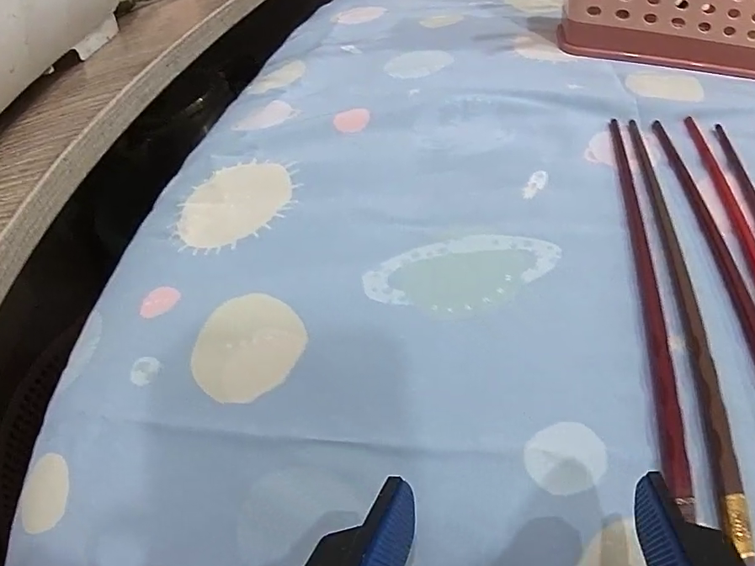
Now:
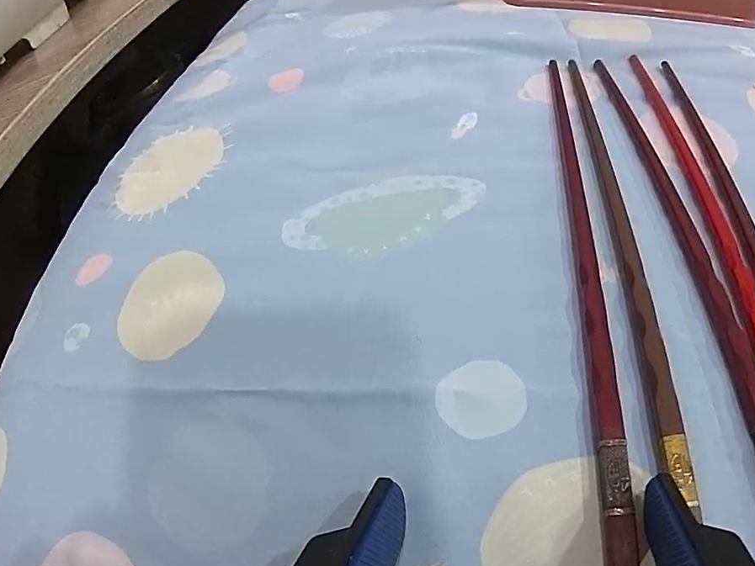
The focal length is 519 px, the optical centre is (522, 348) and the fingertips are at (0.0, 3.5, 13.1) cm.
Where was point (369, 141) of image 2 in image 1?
[443, 195]
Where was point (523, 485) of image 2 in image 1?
[605, 537]
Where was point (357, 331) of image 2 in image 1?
[446, 390]
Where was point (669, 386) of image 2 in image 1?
[730, 449]
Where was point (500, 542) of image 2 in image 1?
out of view
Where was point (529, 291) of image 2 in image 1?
[604, 358]
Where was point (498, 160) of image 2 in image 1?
[569, 223]
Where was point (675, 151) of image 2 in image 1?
[731, 219]
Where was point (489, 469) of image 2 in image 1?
[573, 521]
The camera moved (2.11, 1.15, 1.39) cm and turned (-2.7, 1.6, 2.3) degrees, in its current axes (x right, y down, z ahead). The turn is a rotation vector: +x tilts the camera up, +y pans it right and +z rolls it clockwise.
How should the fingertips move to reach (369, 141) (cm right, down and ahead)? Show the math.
In image 1: (443, 195)
Lens distortion: too large to triangulate
Estimated depth ≈ 20.0 cm
Right of the camera ≈ -6.5 cm
Down from the camera ≈ -8.7 cm
From the fingertips = (right, down, depth) - fingertips = (-6.5, -8.7, 20.0) - (0.0, 3.5, 13.1) = (-6.5, -12.2, 6.9) cm
Between the fingers? no
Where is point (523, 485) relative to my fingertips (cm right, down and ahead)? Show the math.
In image 1: (605, 537)
Lens distortion: too large to triangulate
Estimated depth ≈ 12.8 cm
Right of the camera = (x - centre x) * depth / focal length = (523 - 522) * 12.8 / 519 = 0.0 cm
Down from the camera = (y - centre y) * depth / focal length = (485 - 348) * 12.8 / 519 = 3.4 cm
From the fingertips = (right, down, depth) - fingertips = (0.0, 3.4, 12.8) - (0.0, 3.5, 13.1) = (0.0, -0.1, -0.3) cm
Between the fingers? yes
